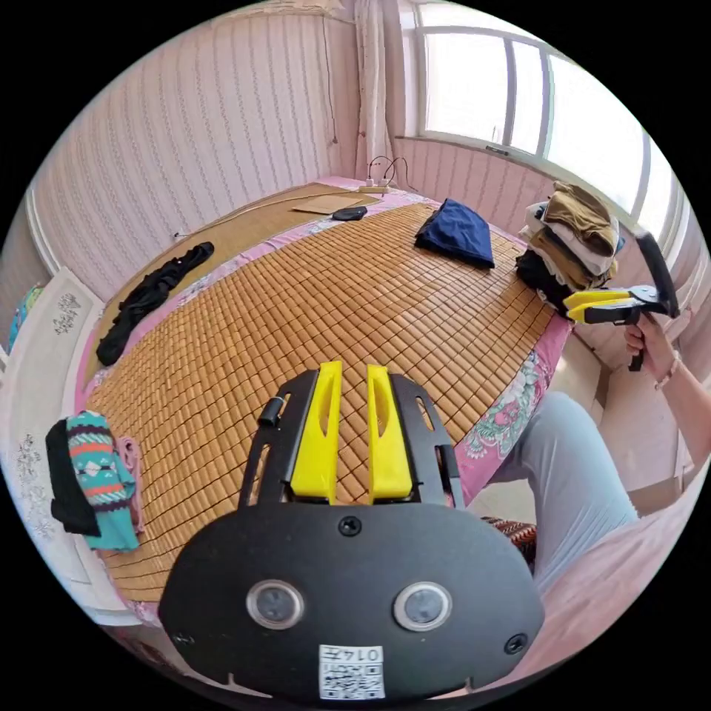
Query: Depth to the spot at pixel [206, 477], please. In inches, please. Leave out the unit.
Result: 14.1
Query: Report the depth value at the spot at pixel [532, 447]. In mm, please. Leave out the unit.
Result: 354
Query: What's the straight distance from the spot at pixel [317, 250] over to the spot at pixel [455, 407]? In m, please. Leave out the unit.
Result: 0.762
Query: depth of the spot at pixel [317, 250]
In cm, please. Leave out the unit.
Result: 77.8
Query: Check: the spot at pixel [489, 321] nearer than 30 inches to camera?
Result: Yes
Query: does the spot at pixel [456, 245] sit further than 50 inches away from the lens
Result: No
